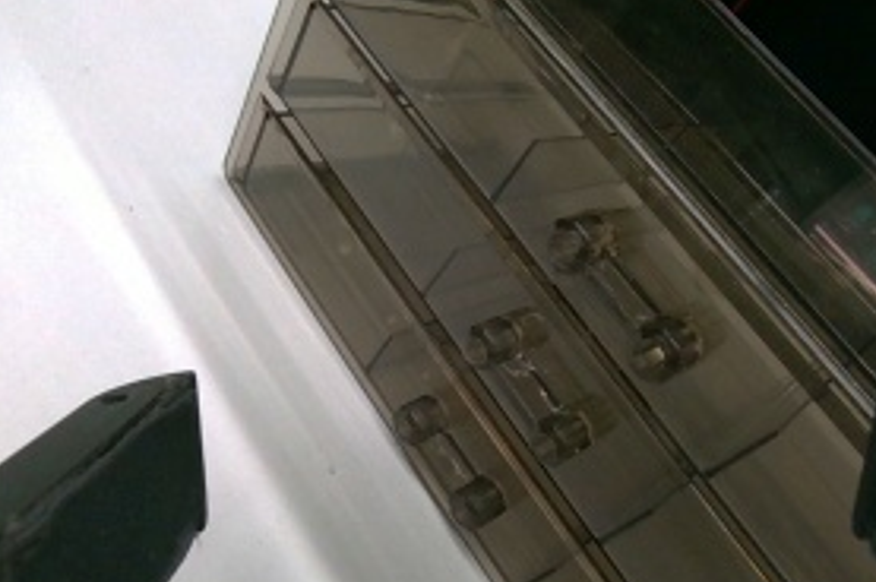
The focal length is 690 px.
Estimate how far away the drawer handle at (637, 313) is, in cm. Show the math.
Actual size ~ 3.4 cm
Endpoints: (565, 218), (678, 367)
Apparent size = sqrt((678 - 565)**2 + (367 - 218)**2) = 187 px
Depth = focal length * actual size / apparent size = 690 * 3.4 / 187 = 12.5 cm
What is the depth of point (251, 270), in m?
0.20
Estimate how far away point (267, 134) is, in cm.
19.6
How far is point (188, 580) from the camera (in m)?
0.14
